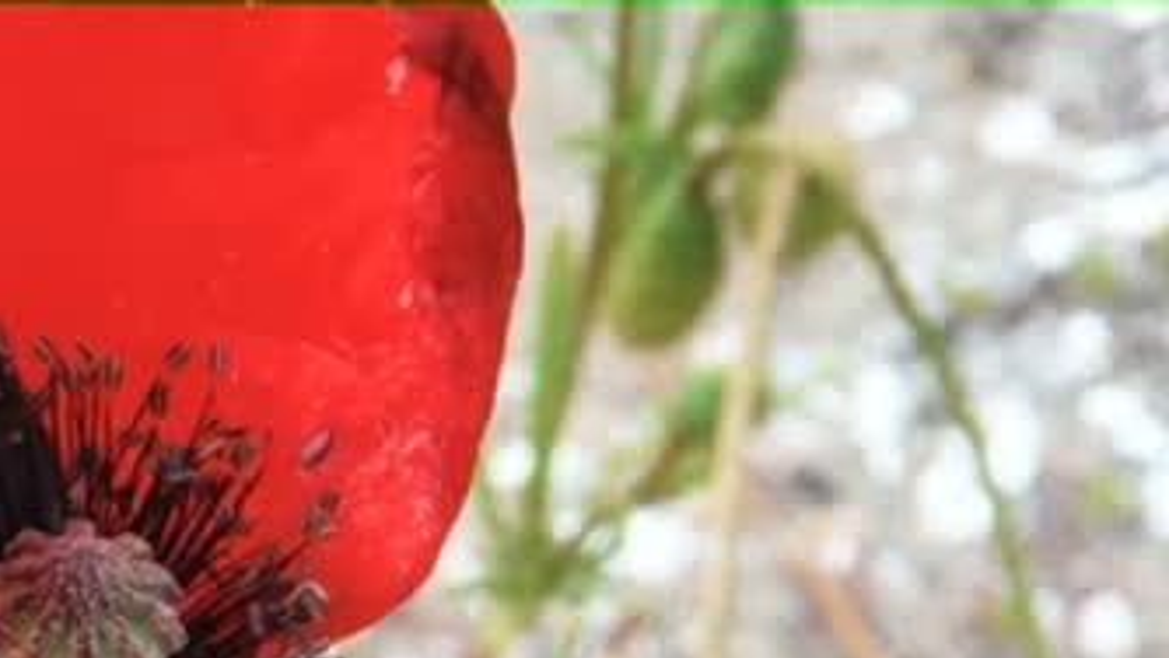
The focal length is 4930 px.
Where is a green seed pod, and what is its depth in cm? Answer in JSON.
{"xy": [666, 264], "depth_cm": 33.0}
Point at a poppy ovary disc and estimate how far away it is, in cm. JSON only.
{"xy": [75, 624], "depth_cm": 24.7}
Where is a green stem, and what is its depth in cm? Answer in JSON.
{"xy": [1016, 582], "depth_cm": 29.1}
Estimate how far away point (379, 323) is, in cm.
24.2
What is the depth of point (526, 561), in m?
0.341
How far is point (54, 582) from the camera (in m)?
0.248
